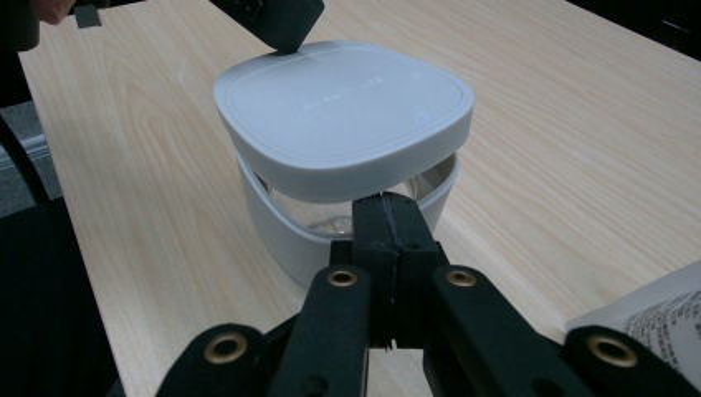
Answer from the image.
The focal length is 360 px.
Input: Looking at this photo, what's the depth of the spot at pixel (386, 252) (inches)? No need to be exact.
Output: 3 in.
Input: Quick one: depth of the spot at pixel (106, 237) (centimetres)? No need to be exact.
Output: 22 cm.
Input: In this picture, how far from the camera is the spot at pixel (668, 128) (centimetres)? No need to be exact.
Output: 32 cm.
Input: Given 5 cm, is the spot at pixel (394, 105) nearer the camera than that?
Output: No.
